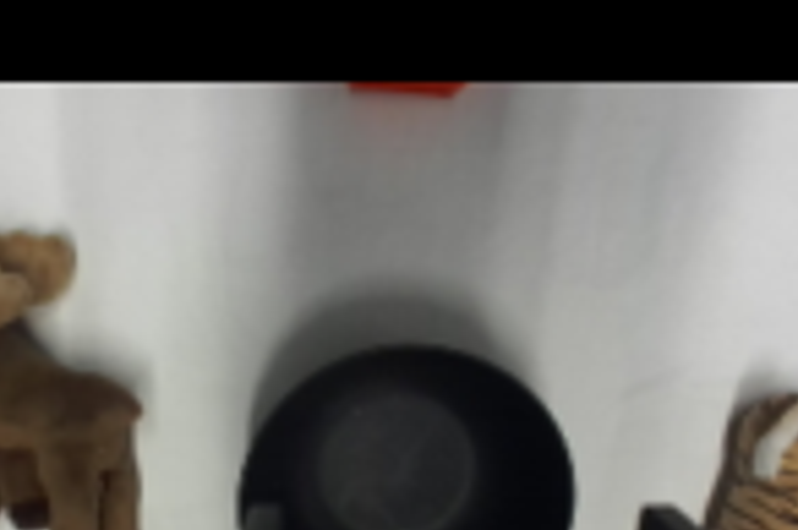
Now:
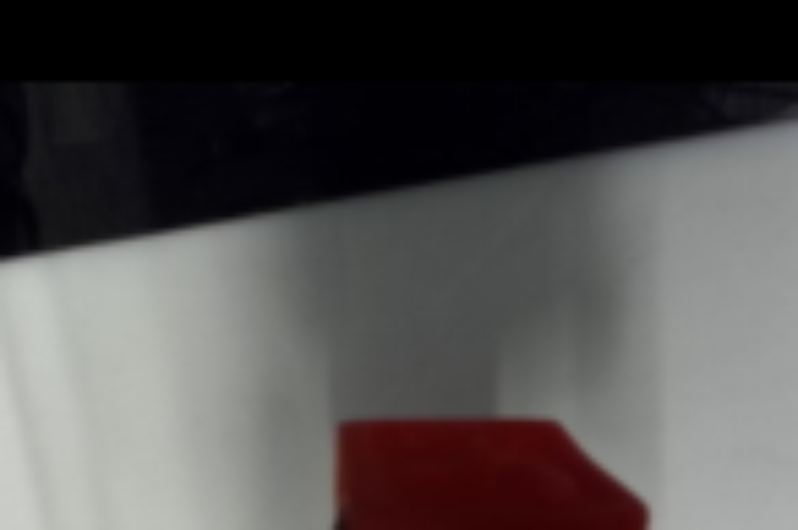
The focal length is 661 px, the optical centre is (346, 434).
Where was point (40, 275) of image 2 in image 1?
out of view
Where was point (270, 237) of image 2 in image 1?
out of view
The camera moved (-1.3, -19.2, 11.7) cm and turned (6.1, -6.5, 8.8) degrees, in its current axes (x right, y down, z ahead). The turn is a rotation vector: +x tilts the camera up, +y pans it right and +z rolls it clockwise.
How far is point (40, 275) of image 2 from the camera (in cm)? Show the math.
Same point in image 1: out of view, so can't triangulate
Depth ≈ 23.0 cm
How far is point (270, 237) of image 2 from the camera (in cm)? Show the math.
Same point in image 1: out of view, so can't triangulate
Depth ≈ 22.3 cm
